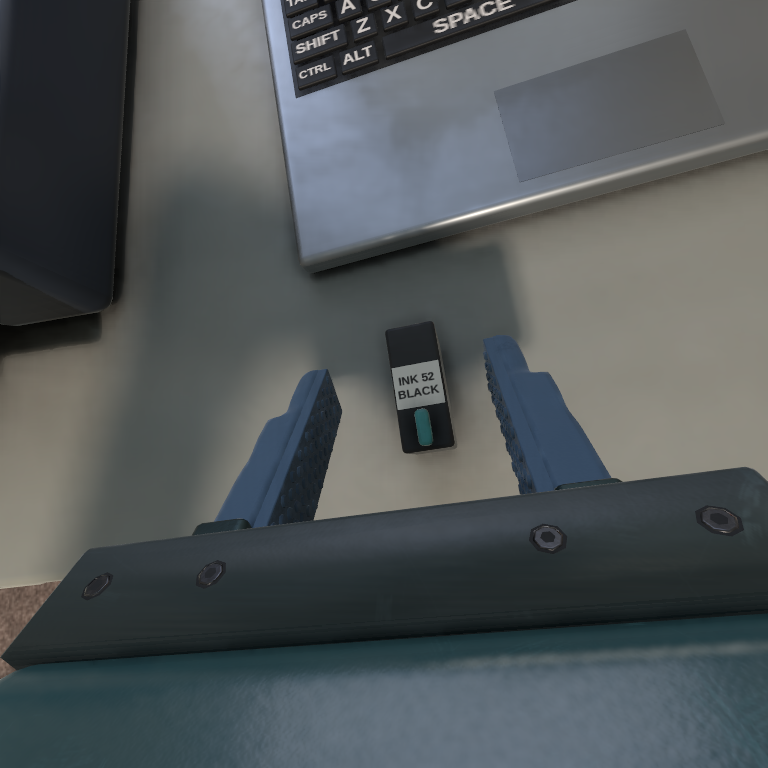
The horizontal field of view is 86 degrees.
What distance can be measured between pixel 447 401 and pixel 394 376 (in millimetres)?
27

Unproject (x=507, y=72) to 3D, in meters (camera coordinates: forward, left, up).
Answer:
(0.234, -0.070, 0.177)

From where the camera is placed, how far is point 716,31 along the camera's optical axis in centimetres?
21.4

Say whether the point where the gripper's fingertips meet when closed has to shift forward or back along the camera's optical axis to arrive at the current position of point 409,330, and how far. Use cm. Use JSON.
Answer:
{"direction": "forward", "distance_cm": 4.3}

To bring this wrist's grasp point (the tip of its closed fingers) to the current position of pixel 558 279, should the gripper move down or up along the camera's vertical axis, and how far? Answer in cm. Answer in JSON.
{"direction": "up", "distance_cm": 5.5}

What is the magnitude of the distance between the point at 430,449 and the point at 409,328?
0.057 metres

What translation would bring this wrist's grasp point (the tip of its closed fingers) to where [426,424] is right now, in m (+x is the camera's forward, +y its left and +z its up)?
(0.026, -0.009, -0.020)

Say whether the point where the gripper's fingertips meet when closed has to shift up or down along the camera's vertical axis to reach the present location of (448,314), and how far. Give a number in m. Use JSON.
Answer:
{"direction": "up", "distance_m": 0.037}

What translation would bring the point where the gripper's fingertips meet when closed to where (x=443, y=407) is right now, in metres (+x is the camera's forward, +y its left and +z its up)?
(0.034, -0.018, -0.013)

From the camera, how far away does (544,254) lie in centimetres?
23.0

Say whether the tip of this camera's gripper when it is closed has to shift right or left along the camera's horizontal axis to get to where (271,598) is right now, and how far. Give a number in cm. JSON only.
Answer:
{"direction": "left", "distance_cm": 2.5}

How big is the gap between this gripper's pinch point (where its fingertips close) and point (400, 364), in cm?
4.2

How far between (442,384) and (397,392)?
0.021 metres

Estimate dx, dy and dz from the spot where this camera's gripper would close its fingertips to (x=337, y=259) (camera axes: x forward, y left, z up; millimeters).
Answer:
(88, 36, 70)

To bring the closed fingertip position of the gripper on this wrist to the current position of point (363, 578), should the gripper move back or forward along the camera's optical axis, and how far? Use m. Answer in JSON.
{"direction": "back", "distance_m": 0.095}

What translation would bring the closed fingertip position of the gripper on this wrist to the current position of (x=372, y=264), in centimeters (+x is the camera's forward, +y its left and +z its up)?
(9.8, 1.6, 7.0)

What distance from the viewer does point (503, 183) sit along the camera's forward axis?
223mm

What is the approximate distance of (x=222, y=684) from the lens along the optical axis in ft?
0.159

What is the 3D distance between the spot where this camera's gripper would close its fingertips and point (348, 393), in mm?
91

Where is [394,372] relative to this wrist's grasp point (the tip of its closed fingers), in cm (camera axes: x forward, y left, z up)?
(4.1, 0.4, 0.3)
